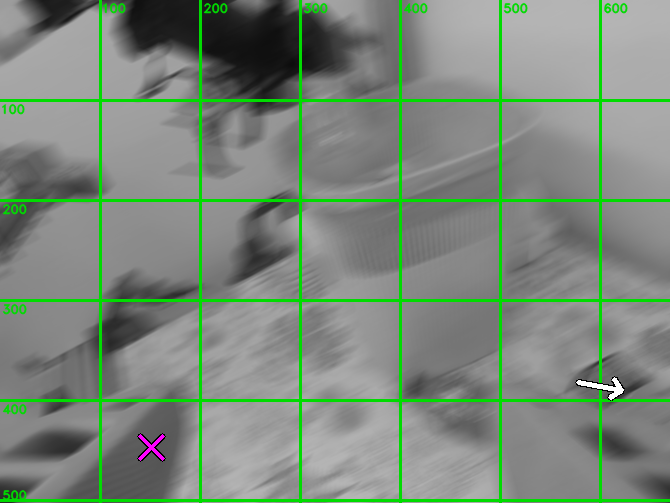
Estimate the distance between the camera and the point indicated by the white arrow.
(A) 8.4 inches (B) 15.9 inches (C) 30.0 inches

(B) 15.9 inches

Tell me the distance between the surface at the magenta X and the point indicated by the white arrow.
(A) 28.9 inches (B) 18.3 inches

(B) 18.3 inches

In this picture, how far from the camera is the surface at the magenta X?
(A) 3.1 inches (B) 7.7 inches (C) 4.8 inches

(A) 3.1 inches

